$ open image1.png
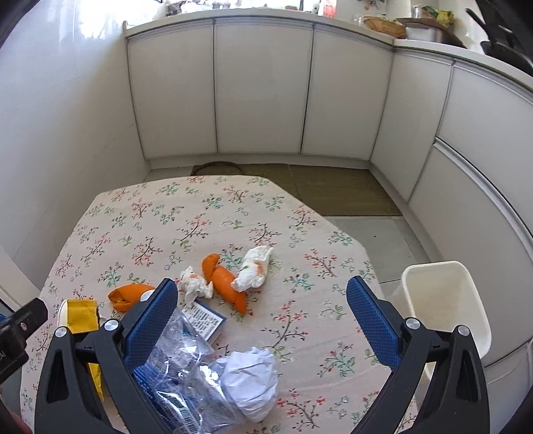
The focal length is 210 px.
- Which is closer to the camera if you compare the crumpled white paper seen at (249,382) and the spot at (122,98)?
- the crumpled white paper seen at (249,382)
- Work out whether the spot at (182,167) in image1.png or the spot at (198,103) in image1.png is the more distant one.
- the spot at (182,167) in image1.png
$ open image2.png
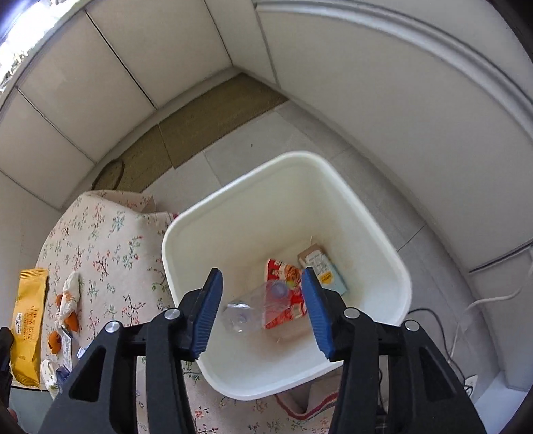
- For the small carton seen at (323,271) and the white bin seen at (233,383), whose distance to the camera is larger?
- the small carton
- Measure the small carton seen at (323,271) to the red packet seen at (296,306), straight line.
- 0.089 metres
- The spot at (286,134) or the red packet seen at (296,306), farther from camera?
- the spot at (286,134)
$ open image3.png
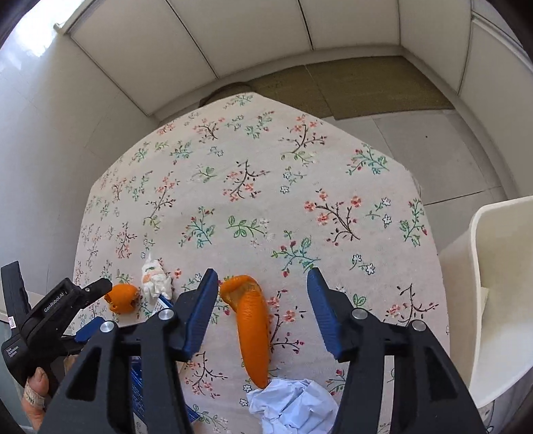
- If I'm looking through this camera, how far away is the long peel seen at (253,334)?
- 0.140 metres
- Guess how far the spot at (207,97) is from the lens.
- 0.820 metres
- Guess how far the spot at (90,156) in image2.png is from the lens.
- 0.719 metres
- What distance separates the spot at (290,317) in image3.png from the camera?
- 0.167 metres
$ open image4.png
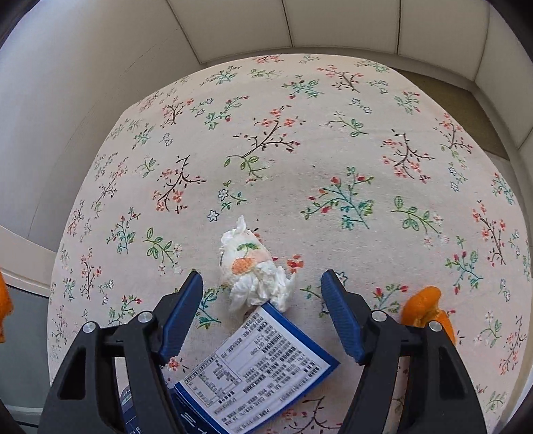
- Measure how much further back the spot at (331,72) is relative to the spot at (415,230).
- 0.072 metres
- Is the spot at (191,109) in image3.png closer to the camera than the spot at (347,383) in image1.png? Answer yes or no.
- no
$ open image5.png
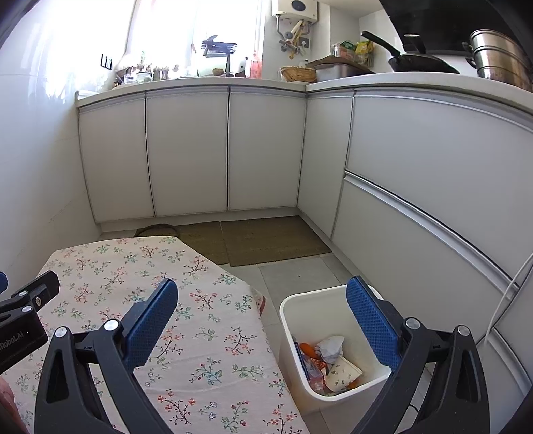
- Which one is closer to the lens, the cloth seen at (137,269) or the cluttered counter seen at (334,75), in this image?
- the cloth
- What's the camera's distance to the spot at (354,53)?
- 1.014 metres
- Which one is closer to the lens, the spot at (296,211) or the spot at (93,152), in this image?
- the spot at (93,152)
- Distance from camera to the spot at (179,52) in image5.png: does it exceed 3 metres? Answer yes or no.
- no
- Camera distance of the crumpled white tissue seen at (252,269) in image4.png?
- 0.114 metres
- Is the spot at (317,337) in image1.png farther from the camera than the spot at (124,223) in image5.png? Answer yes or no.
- no
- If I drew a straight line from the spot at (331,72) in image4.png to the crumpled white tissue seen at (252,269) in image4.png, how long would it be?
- 0.227 metres
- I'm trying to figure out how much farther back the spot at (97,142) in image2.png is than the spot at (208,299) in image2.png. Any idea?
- 0.607 metres
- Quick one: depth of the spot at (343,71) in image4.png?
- 0.193 metres
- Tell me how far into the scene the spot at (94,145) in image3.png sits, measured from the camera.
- 0.538 metres
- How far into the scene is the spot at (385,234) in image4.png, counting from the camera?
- 0.126 metres
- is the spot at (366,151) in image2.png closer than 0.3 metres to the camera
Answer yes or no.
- no
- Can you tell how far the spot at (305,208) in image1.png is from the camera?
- 0.428 metres
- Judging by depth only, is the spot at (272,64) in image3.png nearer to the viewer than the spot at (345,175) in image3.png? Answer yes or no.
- no
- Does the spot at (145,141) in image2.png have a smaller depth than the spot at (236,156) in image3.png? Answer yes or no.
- no
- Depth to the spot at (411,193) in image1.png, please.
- 0.731 metres
